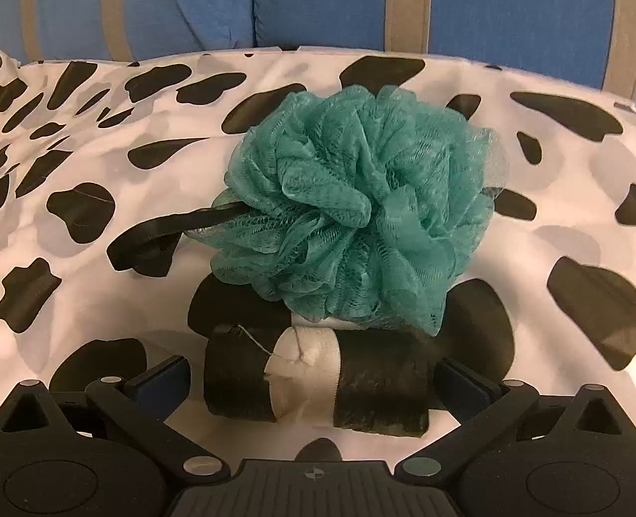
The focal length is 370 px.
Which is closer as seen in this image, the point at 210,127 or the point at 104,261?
the point at 104,261

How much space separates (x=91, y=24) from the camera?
0.39 metres

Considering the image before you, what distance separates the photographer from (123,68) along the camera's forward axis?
434 millimetres

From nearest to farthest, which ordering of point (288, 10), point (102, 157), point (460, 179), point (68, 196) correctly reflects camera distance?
1. point (460, 179)
2. point (68, 196)
3. point (102, 157)
4. point (288, 10)

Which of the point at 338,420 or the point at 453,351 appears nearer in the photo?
the point at 338,420

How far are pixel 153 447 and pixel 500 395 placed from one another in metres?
0.08

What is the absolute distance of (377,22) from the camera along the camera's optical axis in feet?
1.02

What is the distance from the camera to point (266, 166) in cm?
14.3

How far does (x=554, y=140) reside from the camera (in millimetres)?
234

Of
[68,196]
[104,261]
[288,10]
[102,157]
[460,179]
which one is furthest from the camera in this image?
[288,10]

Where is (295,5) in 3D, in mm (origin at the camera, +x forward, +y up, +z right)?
(337, 275, -24)

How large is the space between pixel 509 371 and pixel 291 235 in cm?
11.2

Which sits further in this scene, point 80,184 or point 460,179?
point 80,184

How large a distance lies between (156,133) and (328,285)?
25.1cm

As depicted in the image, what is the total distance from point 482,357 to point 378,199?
9.0 cm

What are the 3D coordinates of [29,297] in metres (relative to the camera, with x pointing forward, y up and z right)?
(0.200, -0.025, -0.199)

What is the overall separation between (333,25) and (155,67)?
0.24 meters

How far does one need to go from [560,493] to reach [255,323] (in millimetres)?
157

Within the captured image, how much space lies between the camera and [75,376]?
165 mm

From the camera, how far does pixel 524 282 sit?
171mm

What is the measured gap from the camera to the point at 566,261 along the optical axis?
17.8 cm

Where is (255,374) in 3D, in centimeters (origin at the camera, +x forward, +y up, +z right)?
(13.0, -4.2, -2.3)

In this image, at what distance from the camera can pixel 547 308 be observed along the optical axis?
6.19 inches
